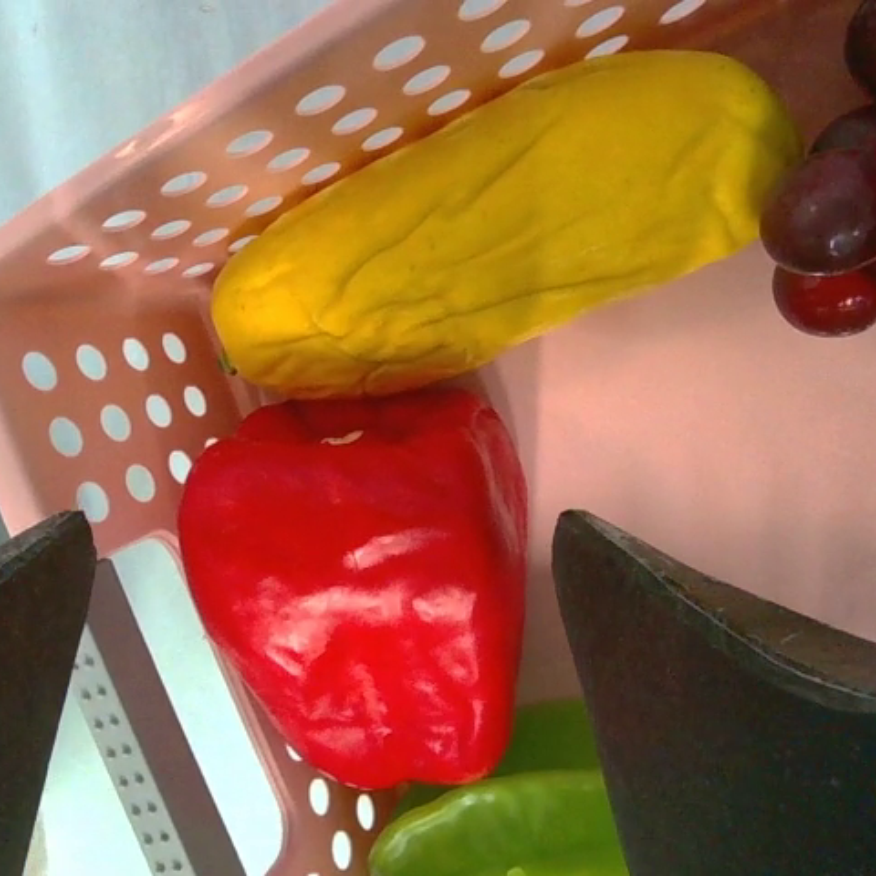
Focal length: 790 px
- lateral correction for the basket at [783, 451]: right
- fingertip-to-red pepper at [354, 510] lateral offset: right 0.6 cm
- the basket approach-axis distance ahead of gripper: 2.6 cm
